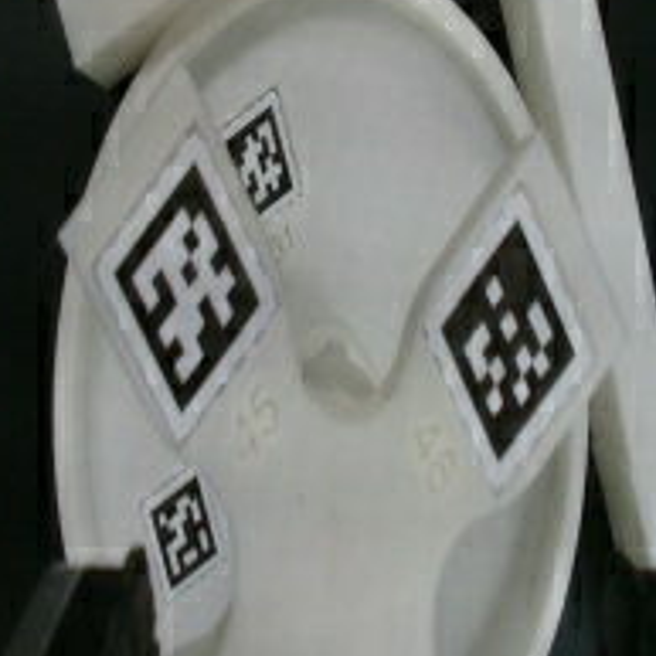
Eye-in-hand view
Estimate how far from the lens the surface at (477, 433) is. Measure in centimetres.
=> 10.8 centimetres
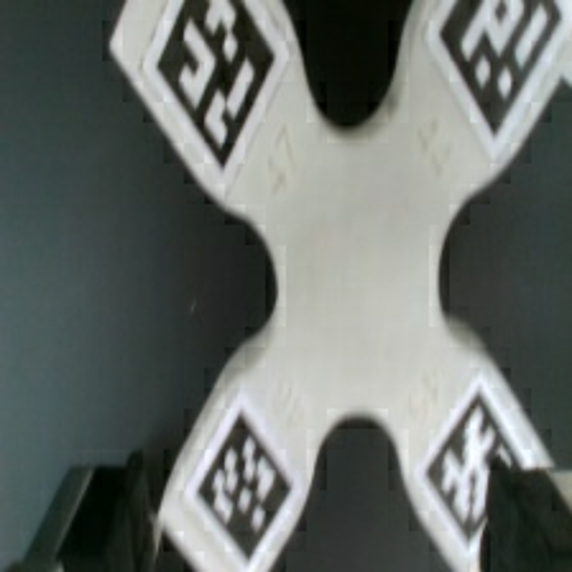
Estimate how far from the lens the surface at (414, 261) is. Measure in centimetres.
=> 10.1 centimetres
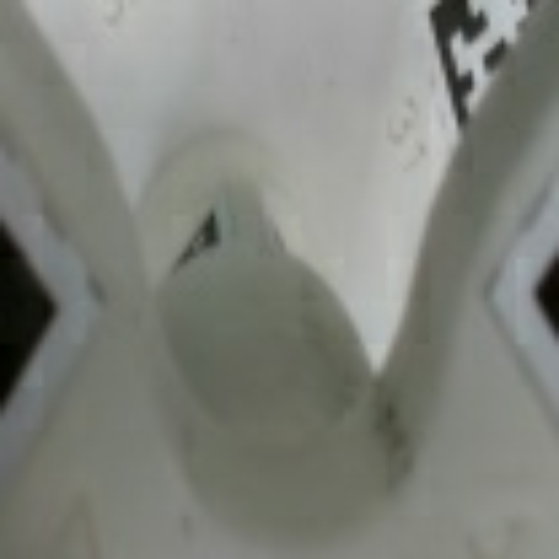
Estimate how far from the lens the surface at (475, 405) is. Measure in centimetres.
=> 6.6 centimetres
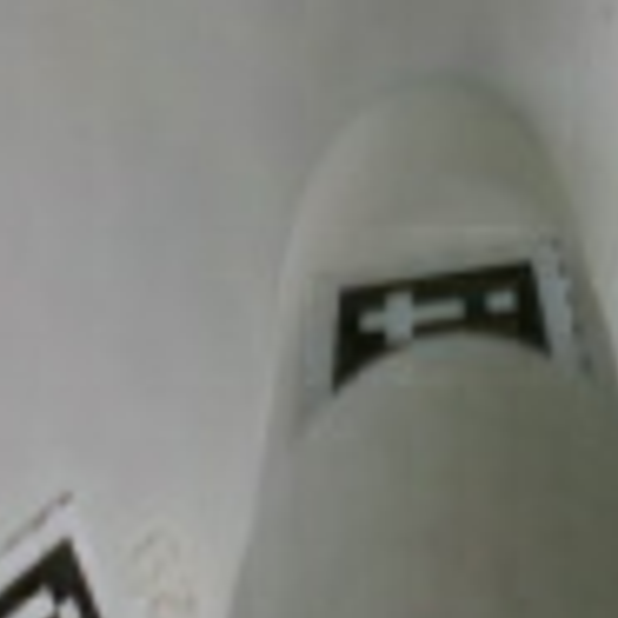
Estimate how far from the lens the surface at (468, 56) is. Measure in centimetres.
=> 13.6 centimetres
